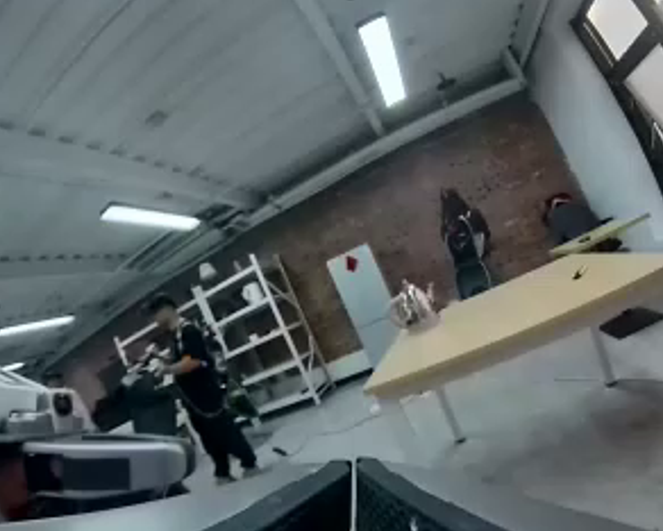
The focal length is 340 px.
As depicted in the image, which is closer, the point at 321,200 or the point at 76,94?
the point at 76,94

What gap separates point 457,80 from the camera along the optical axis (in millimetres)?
3642

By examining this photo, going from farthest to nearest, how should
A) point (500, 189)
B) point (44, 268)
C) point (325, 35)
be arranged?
point (500, 189) → point (44, 268) → point (325, 35)

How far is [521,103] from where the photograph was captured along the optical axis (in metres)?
3.751

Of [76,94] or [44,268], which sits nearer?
[76,94]

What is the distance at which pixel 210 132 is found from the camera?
2.725 metres

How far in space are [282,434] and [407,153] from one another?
348.2cm

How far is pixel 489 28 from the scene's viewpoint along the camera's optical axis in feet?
9.443

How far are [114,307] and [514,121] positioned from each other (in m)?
5.938

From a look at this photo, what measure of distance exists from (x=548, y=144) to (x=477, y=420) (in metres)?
3.495

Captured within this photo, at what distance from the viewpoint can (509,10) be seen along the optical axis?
8.895ft

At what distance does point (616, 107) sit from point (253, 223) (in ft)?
13.542

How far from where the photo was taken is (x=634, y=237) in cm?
285.9

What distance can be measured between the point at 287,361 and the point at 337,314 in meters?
0.845

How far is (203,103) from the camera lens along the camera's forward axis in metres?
2.379

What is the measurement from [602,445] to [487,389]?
45.62 inches

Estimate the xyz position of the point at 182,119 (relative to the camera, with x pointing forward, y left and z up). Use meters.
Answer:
(2.424, 1.123, 1.116)

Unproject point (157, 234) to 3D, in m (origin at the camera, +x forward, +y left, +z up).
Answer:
(3.788, 2.016, 0.377)

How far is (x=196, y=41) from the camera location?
6.068ft

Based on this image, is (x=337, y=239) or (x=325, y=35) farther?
(x=337, y=239)

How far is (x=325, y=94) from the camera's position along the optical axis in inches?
115.64

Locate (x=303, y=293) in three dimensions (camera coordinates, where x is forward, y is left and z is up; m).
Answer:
(4.271, 0.355, -0.353)

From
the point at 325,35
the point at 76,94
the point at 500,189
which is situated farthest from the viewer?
the point at 500,189
